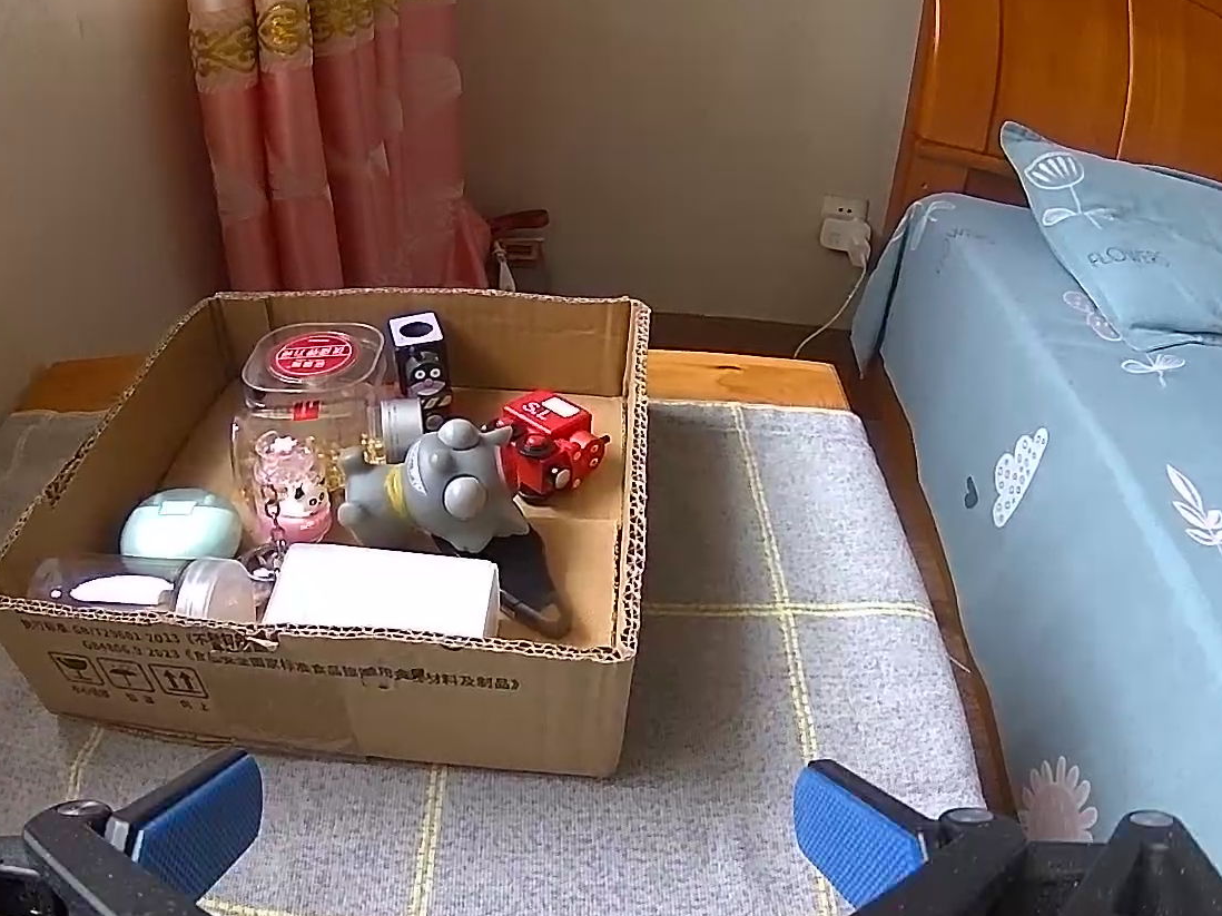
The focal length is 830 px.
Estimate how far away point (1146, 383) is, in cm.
72.7
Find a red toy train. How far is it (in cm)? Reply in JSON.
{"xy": [549, 452], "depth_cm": 38.1}
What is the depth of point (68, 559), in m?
0.32
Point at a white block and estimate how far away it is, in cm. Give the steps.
Location: (351, 587)
Edges: (276, 582), (498, 595)
Size in pixels = √((498 - 276)² + (595 - 582)²) = 222 px
Actual size ≈ 8.6 cm
Depth = focal length · actual size / size in pixels = 830 · 8.6 / 222 = 32.2 cm
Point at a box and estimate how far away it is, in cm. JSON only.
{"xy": [518, 702], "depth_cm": 27.3}
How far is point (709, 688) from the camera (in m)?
0.34
